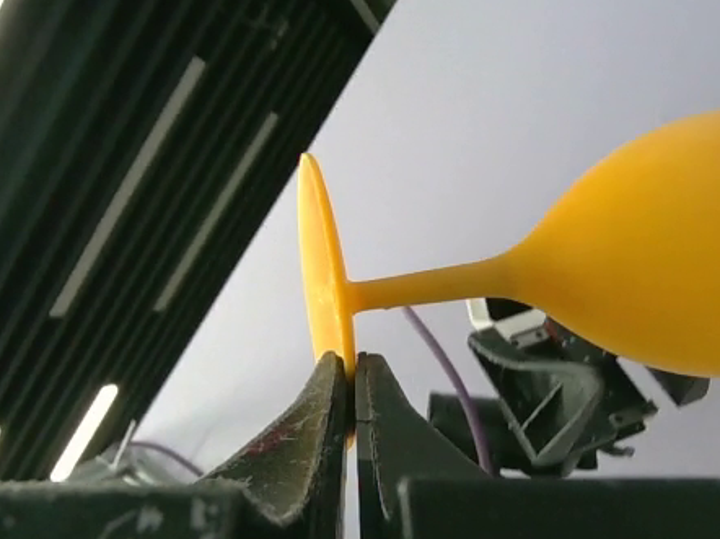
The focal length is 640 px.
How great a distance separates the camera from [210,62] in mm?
2663

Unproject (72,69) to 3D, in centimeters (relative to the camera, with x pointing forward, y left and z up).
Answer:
(205.8, 92.1, 64.2)

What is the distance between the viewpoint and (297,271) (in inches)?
33.52

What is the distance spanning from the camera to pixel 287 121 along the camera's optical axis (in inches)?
136.96

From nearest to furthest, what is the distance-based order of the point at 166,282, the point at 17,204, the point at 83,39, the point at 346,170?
1. the point at 346,170
2. the point at 83,39
3. the point at 17,204
4. the point at 166,282

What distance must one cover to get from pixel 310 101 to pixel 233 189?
635mm

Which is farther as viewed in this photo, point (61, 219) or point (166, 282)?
point (166, 282)

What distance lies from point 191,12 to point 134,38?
370 mm

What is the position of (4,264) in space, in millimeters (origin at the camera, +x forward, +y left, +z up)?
(2332, 1294, 17)

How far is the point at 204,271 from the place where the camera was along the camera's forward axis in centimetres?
369.2

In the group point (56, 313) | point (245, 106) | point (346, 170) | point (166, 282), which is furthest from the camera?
point (166, 282)

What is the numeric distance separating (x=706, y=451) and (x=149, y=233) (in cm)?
274.4

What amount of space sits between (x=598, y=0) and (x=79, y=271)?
2.516 metres

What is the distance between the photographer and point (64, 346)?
2998 millimetres

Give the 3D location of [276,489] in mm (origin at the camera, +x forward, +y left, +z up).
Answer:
(73, 10, -25)

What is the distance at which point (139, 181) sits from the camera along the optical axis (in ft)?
8.877

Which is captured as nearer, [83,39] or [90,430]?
[83,39]

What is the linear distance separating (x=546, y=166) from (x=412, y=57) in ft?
0.728

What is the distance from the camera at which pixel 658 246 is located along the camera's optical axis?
0.149 metres

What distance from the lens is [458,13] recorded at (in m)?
0.790

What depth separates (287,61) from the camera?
10.387 ft

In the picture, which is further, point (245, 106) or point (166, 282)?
point (166, 282)

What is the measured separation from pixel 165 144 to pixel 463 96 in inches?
86.73
